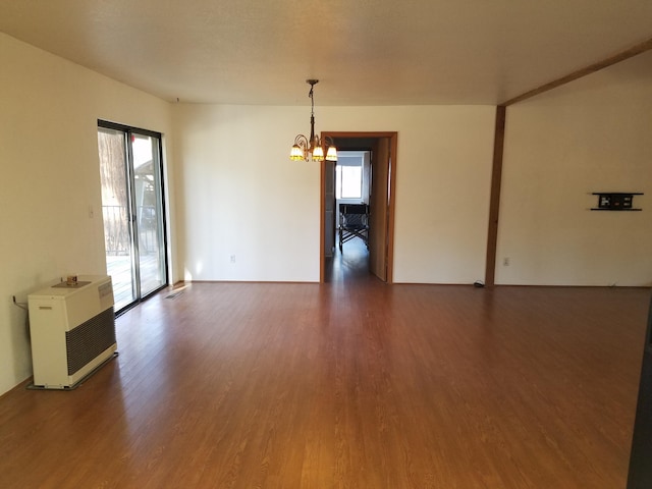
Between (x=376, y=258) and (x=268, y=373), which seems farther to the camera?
(x=376, y=258)

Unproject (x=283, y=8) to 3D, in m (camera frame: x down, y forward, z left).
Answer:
(-1.34, 2.27, 0.24)

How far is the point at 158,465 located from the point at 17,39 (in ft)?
9.73

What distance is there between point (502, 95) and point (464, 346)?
119 inches

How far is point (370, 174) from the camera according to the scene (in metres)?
7.54

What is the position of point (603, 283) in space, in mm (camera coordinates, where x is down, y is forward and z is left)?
(551, 5605, -3902)

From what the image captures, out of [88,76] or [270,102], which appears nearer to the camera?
[88,76]

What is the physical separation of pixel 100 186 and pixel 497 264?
4990mm

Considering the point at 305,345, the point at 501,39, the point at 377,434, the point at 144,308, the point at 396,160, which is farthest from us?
the point at 396,160

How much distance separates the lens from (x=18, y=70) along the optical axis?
2799 mm

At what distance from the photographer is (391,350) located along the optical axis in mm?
3455

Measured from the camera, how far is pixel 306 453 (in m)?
2.14

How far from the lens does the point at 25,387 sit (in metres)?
2.79

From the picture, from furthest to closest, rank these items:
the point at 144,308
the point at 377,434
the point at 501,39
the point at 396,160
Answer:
the point at 396,160, the point at 144,308, the point at 501,39, the point at 377,434

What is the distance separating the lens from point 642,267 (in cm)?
555

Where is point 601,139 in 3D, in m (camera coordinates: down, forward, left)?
(-1.41, 5.33, -3.68)

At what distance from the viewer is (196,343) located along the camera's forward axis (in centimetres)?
358

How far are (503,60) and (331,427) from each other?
3.12 m

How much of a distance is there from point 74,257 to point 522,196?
5.30 m

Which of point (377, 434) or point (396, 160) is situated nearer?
point (377, 434)

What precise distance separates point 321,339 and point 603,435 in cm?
216

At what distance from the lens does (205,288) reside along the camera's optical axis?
537 cm

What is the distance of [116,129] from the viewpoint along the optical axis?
13.8ft
